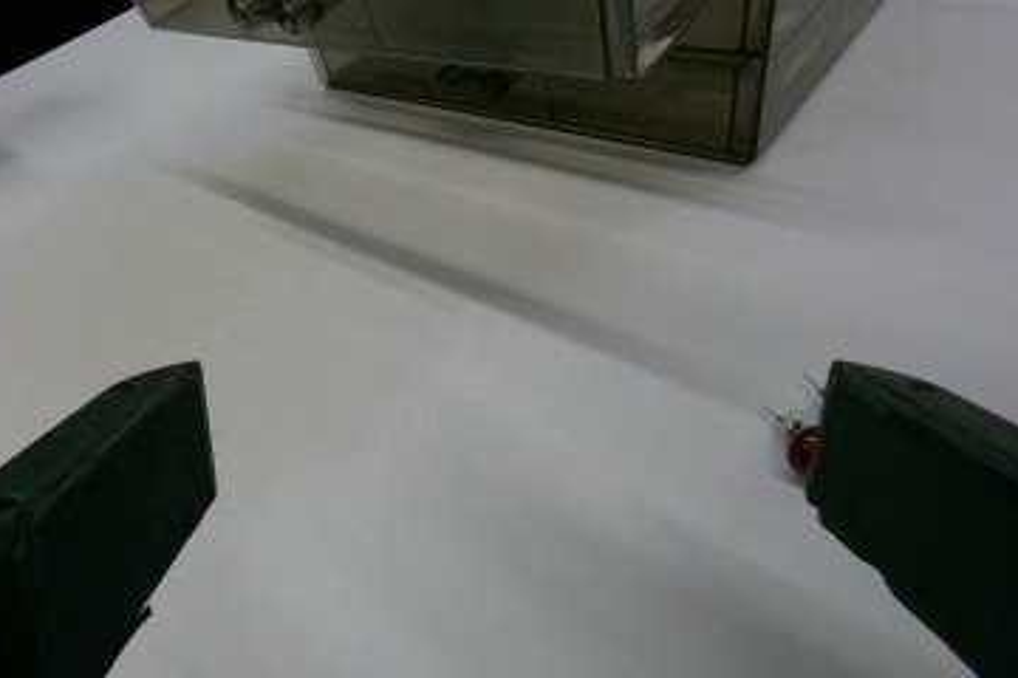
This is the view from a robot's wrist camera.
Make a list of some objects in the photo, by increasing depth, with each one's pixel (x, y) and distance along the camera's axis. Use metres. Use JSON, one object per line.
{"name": "small red component", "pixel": [801, 447], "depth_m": 0.133}
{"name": "small metal component", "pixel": [796, 430], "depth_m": 0.136}
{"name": "transparent plastic drawer box", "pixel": [702, 77], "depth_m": 0.195}

